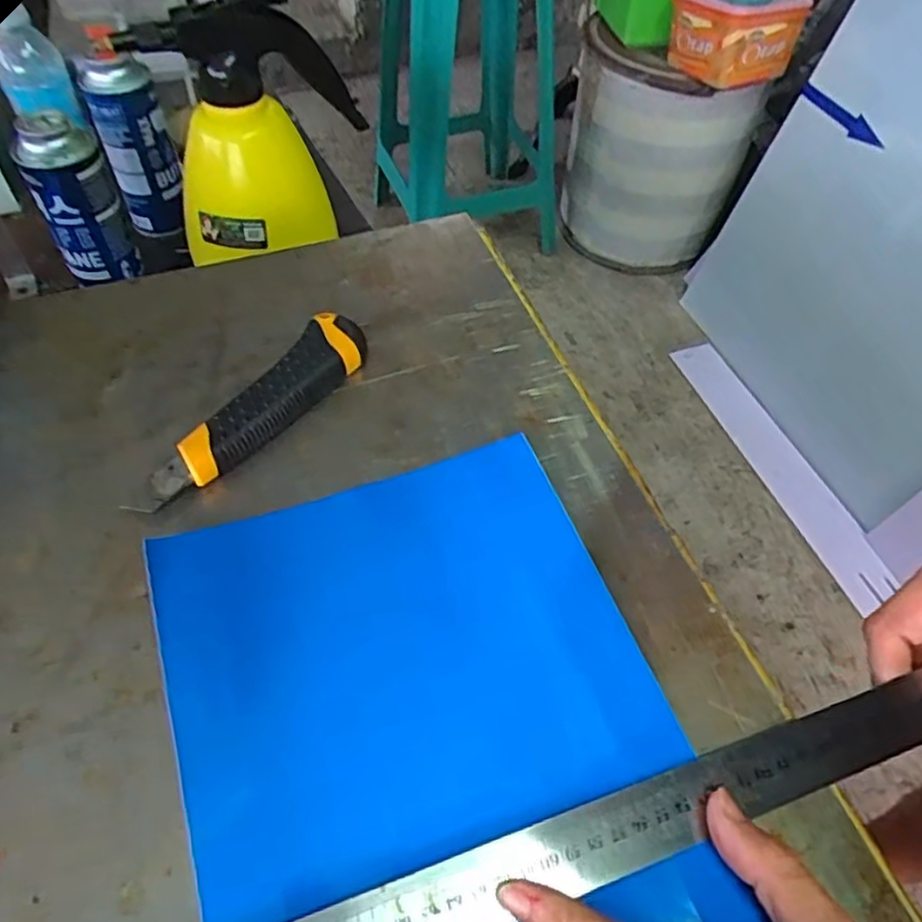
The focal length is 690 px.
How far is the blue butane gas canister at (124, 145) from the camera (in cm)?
71.2
